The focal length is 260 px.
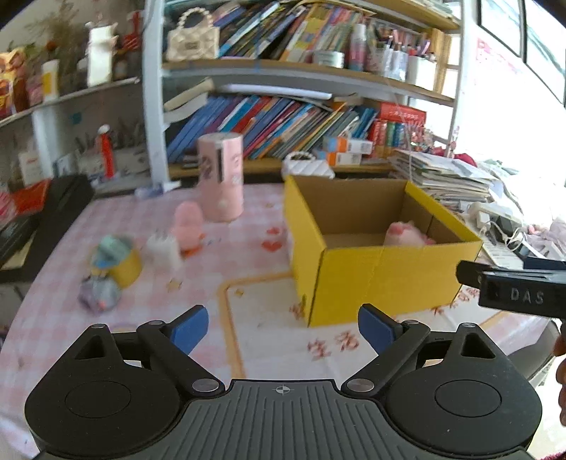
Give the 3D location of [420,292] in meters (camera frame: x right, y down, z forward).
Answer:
(0.177, 0.062, 0.310)

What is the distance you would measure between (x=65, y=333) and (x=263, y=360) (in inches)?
10.79

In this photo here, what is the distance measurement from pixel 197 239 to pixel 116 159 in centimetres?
54.4

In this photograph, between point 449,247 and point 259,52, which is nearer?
point 449,247

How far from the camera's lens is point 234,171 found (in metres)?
0.471

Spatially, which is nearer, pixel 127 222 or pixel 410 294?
pixel 410 294

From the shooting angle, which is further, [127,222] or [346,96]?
[346,96]

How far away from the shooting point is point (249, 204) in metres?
0.587

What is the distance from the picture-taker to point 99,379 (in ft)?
0.173

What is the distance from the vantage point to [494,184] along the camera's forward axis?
606 mm

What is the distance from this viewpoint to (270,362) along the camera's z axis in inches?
10.62

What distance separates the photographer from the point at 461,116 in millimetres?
701

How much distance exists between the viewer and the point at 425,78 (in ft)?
2.001

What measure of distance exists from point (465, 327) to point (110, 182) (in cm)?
84.8

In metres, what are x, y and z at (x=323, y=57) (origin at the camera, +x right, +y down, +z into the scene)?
(0.100, -0.489, 0.562)

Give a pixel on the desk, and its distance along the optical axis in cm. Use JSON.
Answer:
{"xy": [248, 226], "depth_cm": 50.3}

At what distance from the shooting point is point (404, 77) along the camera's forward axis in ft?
2.012

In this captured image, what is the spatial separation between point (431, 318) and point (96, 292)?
0.464 m
